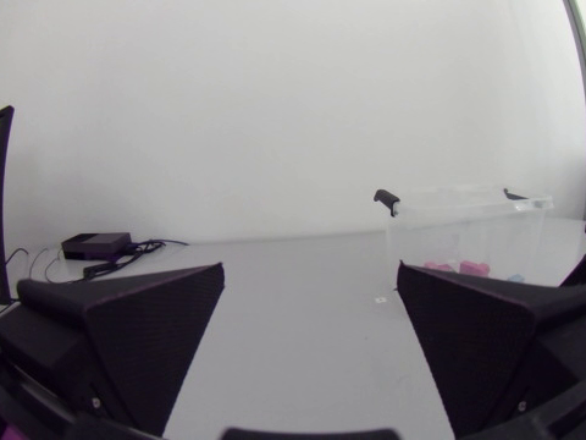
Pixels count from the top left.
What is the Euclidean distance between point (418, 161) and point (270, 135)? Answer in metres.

0.448 metres

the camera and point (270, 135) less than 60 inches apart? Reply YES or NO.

YES

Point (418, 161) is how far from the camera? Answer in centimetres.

76.4 centimetres

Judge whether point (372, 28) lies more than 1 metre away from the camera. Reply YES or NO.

NO

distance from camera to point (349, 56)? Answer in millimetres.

684 millimetres

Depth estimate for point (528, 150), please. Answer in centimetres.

75.0 centimetres

